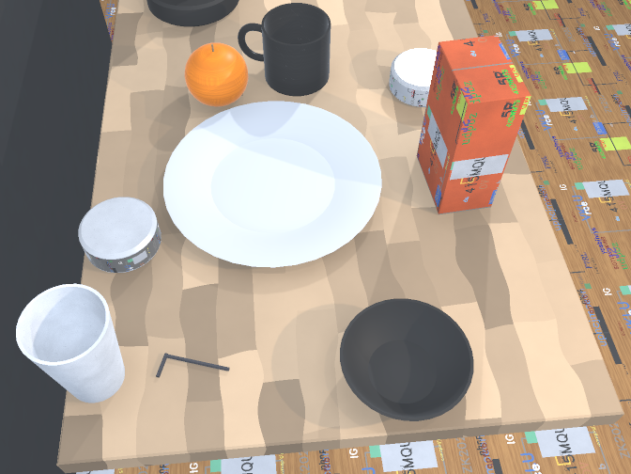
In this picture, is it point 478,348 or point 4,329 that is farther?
point 4,329

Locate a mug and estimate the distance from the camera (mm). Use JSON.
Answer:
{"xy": [293, 60], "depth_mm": 831}

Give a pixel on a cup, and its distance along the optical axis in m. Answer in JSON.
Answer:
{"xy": [69, 335], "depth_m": 0.616}

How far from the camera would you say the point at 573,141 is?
77.65 inches

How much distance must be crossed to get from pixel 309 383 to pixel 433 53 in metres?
0.486

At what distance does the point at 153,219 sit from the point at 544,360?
1.422ft

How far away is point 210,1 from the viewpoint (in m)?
0.945

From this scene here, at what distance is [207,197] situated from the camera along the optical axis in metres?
0.767

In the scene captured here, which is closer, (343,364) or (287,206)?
(343,364)

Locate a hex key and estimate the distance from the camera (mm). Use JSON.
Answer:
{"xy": [190, 361], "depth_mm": 648}

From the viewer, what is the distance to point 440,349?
64.8cm

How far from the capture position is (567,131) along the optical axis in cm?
199.8

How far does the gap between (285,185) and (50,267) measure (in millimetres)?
752

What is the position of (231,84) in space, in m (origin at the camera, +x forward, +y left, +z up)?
(0.818, 0.106, 0.192)

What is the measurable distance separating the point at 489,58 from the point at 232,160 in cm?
32.4

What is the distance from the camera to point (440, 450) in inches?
56.10

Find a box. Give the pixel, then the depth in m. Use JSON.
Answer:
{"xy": [469, 122], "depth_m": 0.644}

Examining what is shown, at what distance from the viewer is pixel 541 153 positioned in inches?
76.47

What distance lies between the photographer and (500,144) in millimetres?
680

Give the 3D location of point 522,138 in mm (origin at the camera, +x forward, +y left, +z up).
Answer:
(1978, -623, 295)
